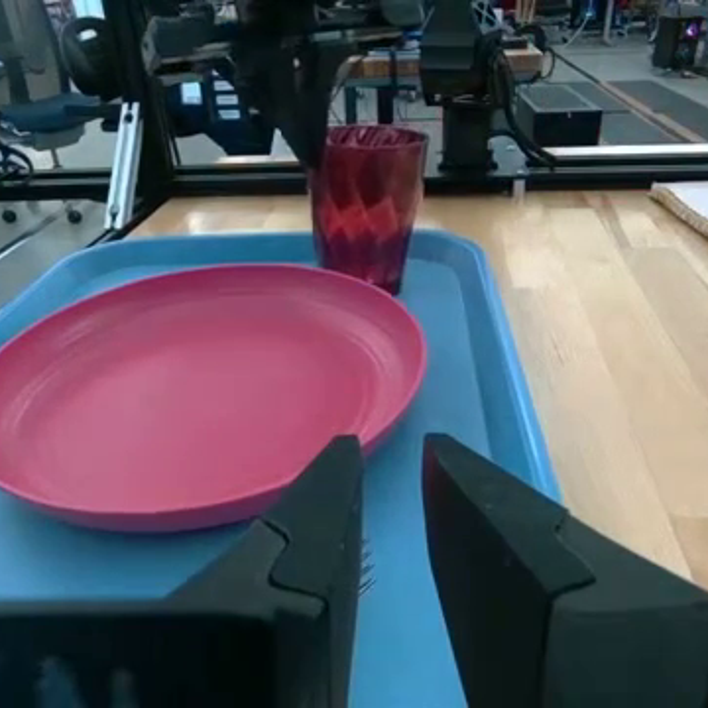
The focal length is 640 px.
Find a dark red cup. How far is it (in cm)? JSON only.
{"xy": [368, 176], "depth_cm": 41.4}
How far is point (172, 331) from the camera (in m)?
0.434
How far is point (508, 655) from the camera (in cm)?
6.8
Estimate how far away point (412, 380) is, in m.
0.334
